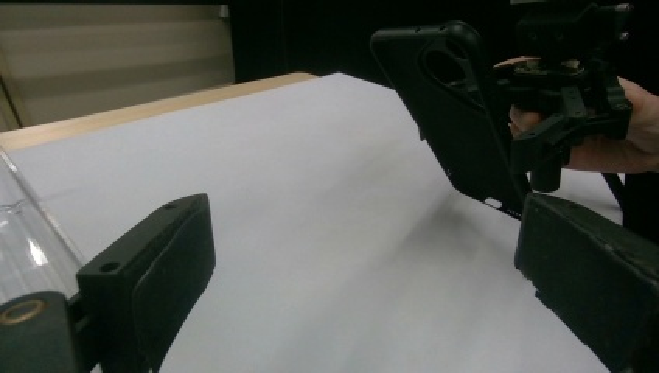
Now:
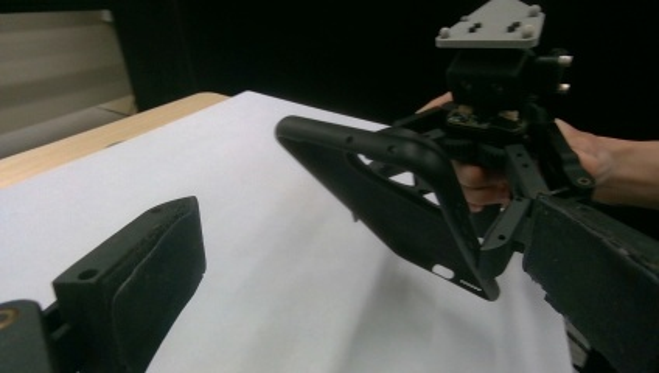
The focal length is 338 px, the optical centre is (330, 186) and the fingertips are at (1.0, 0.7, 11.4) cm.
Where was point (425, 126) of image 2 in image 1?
[496, 78]
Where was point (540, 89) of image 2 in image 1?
[600, 38]
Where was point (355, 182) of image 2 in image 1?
[422, 94]
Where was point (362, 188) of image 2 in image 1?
[428, 100]
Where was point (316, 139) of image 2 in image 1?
[396, 35]
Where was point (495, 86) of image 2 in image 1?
[557, 35]
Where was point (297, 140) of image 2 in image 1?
[383, 40]
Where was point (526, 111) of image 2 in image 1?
[589, 64]
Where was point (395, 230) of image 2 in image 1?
[456, 157]
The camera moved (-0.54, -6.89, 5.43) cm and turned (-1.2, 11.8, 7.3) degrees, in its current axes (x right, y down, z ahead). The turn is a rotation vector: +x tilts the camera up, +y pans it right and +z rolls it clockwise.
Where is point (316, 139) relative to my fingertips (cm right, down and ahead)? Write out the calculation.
Same point in image 1: (396, 35)
Lens distortion: small
With the camera's turn undone = (396, 35) rotated by (1.2, -11.8, -7.3) degrees = (306, 26)
Shift in y = 26 - 139 = -113 px
Pixels from centre = 26 - 186 = -160 px
Depth = (focal length × move down - pixels from centre × move ahead) / shift = (338 × (-6.89) - (-160) × 5.43) / (-113) = (-2328.82 - (-868.8)) / (-113) = -1460.02 / (-113) = 12.9 cm
Right of the camera = (x - centre x) × depth / focal length = (316 - 330) × 12.9 / 338 = -0.5 cm
Down from the camera = (y - centre y) × depth / focal length = (139 - 186) × 12.9 / 338 = -1.8 cm
From the fingertips = (right, down, depth) - fingertips = (-0.5, -1.8, 12.9) - (1.0, 0.7, 11.4) = (-1.5, -2.5, 1.5) cm
Is that point where the fingertips would close? no
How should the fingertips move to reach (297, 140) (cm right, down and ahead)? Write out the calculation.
Same point in image 1: (383, 40)
Lens distortion: small
With the camera's turn undone = (383, 40) rotated by (1.2, -11.8, -7.3) degrees = (294, 31)
Shift in y = 31 - 140 = -109 px
Pixels from centre = 31 - 186 = -155 px
Depth = (focal length × move down - pixels from centre × move ahead) / shift = (338 × (-6.89) - (-155) × 5.43) / (-109) = (-2328.82 - (-841.65)) / (-109) = -1487.17 / (-109) = 13.6 cm
Right of the camera = (x - centre x) × depth / focal length = (297 - 330) × 13.6 / 338 = -1.3 cm
Down from the camera = (y - centre y) × depth / focal length = (140 - 186) × 13.6 / 338 = -1.9 cm
From the fingertips = (right, down, depth) - fingertips = (-1.3, -1.9, 13.6) - (1.0, 0.7, 11.4) = (-2.3, -2.6, 2.2) cm
Is that point where the fingertips would close? no
